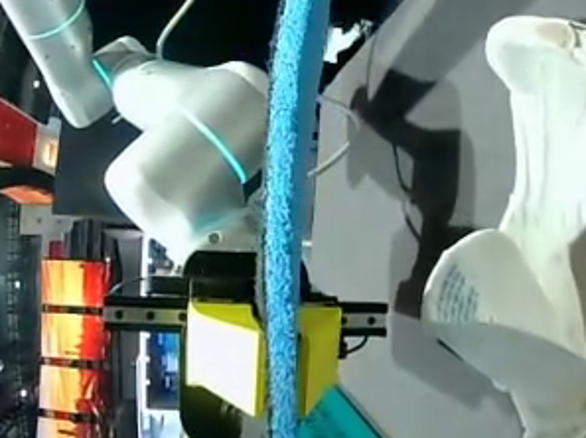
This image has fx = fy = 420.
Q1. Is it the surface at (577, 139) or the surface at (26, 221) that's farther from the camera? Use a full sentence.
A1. Of the surface at (577, 139) and the surface at (26, 221), the camera is farther from the surface at (26, 221).

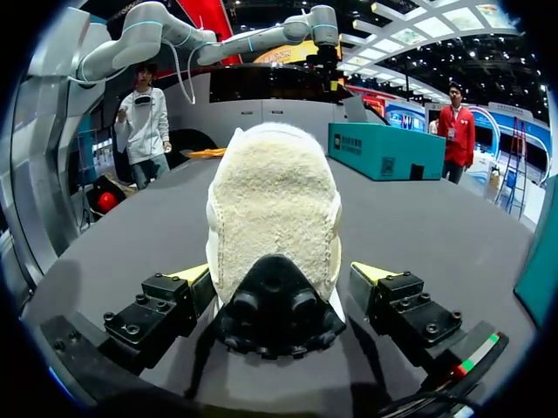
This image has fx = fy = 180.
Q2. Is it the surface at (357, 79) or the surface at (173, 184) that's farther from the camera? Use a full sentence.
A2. Of the surface at (357, 79) and the surface at (173, 184), the camera is farther from the surface at (357, 79).

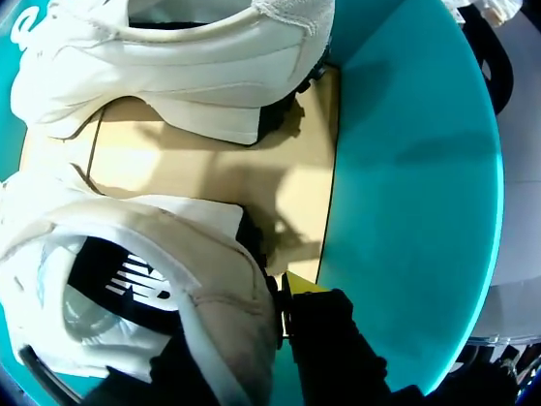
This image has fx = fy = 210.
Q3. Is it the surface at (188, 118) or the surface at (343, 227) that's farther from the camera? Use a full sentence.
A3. Of the surface at (188, 118) and the surface at (343, 227), the camera is farther from the surface at (343, 227).

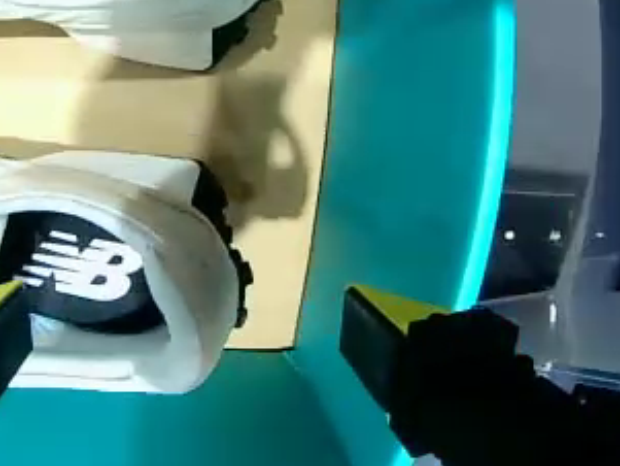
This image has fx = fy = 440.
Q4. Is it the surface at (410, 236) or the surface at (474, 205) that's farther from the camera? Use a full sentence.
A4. Of the surface at (410, 236) and the surface at (474, 205), the camera is farther from the surface at (410, 236).

